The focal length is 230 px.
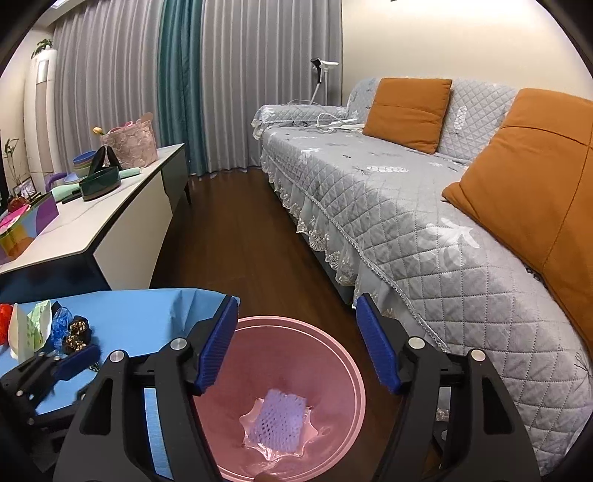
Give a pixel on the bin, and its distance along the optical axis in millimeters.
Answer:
[333, 383], 296 millimeters

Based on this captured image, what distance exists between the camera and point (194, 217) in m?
1.220

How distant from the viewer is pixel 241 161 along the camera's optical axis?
2007mm

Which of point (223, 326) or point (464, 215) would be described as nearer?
point (223, 326)

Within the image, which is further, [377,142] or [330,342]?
[377,142]

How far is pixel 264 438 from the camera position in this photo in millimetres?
318

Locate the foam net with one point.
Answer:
(281, 419)

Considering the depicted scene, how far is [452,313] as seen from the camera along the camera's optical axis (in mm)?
249

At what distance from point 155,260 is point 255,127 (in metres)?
1.214

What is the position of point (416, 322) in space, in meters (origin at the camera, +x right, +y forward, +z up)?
(0.196, 0.321, -0.129)

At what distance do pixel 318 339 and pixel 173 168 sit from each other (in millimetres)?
981

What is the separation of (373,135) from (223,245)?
959mm

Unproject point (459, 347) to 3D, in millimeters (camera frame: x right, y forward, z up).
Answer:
(226, 233, -144)

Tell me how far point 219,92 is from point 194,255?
5.059 feet

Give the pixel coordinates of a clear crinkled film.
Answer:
(256, 417)

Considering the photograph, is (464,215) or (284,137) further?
(284,137)

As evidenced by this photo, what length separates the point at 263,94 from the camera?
1720 mm

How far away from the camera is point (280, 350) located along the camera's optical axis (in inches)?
13.69

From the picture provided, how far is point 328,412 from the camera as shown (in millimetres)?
308

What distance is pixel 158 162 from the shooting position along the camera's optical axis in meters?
0.734
